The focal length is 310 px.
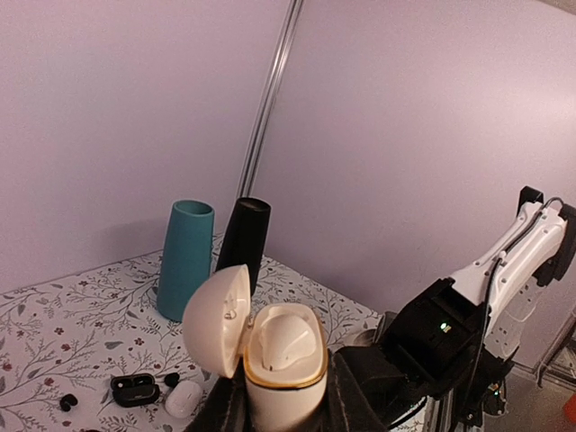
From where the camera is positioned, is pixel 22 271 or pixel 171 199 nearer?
pixel 22 271

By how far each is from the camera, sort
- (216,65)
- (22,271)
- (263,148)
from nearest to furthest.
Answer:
(22,271) → (216,65) → (263,148)

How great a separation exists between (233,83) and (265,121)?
17.5 centimetres

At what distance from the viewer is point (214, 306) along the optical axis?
0.231 feet

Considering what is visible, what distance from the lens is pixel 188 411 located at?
1.106ft

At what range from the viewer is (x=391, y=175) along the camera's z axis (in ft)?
2.418

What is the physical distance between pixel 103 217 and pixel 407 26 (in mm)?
853

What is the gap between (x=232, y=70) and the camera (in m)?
0.720

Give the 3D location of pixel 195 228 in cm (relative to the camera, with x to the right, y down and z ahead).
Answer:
(-14.1, 2.6, 47.2)

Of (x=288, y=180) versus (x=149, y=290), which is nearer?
(x=149, y=290)

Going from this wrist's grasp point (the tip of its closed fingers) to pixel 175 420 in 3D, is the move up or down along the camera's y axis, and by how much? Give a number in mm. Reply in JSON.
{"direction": "down", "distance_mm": 229}

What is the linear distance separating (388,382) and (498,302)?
12.9cm

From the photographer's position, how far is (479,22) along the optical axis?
555 millimetres

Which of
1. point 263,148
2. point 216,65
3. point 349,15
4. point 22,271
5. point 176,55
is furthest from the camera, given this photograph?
point 263,148

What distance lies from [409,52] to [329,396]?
0.806 metres

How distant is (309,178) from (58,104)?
644 millimetres

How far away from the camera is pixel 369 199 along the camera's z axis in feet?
2.535

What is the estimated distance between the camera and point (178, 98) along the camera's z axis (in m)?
0.617

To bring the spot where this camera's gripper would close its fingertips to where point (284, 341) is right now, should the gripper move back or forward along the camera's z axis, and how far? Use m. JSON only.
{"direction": "back", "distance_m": 0.023}

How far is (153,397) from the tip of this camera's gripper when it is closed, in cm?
36.2

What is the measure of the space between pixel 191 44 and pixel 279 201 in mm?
505

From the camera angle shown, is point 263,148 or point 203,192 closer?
point 203,192

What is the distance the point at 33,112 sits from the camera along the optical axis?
36.1cm

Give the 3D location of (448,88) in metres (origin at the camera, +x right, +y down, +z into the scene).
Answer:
(0.395, -0.298, 0.630)

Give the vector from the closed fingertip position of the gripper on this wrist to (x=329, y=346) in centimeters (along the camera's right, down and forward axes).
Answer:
(9.0, 21.9, 48.3)

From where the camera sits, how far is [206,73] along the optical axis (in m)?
0.652

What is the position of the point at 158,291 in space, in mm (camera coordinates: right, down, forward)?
(-230, 144, 515)
